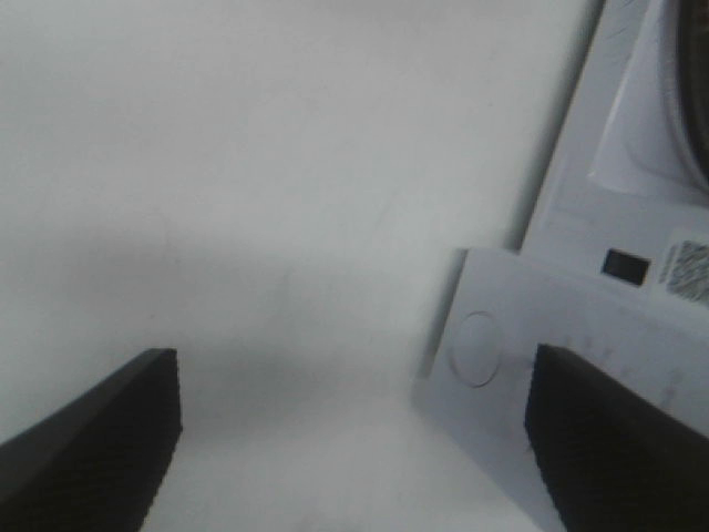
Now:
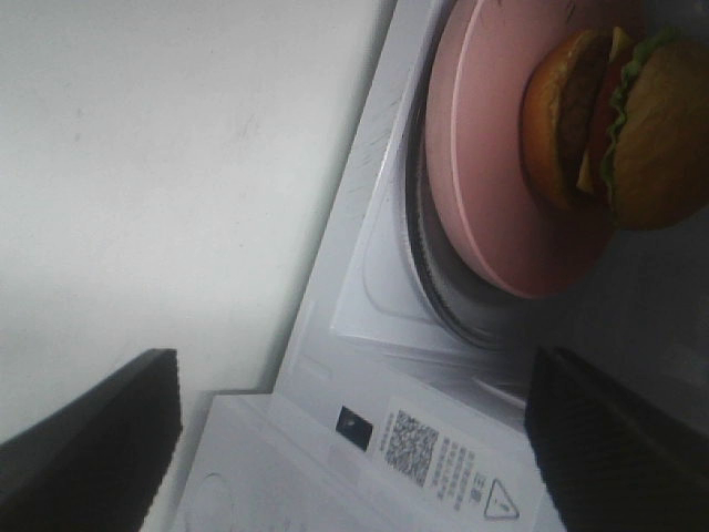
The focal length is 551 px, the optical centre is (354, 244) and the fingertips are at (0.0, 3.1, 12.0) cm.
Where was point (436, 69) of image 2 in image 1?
out of view
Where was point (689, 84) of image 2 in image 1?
out of view
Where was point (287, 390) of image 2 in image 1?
[539, 244]
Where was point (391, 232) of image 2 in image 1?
[655, 80]
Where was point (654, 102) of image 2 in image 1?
out of view
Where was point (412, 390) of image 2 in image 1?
[700, 220]
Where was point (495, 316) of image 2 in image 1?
out of view
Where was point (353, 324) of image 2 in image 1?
[612, 176]
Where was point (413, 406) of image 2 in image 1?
[703, 234]
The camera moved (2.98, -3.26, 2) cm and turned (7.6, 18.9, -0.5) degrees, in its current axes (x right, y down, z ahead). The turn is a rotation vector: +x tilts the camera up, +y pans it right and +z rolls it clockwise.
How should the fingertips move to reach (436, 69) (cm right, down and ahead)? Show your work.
Same point in image 1: out of view, so can't triangulate
Depth ≈ 25.7 cm
Right of the camera = (x - centre x) · depth / focal length = (436 - 354) · 25.7 / 551 = 3.8 cm
Down from the camera = (y - centre y) · depth / focal length = (69 - 244) · 25.7 / 551 = -8.2 cm
From the fingertips = (right, down, depth) - fingertips = (3.8, -8.2, 25.7) - (0.0, 3.1, 12.0) = (3.8, -11.3, 13.7) cm
If I closed now, would that point be between the fingertips? no
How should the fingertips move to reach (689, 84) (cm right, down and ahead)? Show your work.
Same point in image 1: out of view, so can't triangulate
Depth ≈ 26.9 cm
Right of the camera ≈ 16.1 cm
Down from the camera ≈ -7.7 cm
From the fingertips = (right, down, depth) - fingertips = (16.1, -7.7, 26.9) - (0.0, 3.1, 12.0) = (16.1, -10.8, 14.9) cm
If I closed now, would that point be between the fingertips? no
